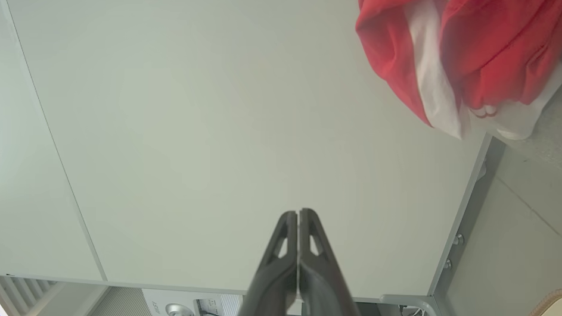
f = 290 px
sensor-to-point at (189, 292) distance: 1062 mm
d(the point at (95, 268), the point at (189, 292)): 319 mm
distance from camera to the point at (555, 255): 534 mm
the point at (310, 25) depth from viewpoint: 662 mm
camera distance difference the point at (95, 268) vs the point at (275, 117): 231 mm
the point at (484, 290) range from camera: 754 mm
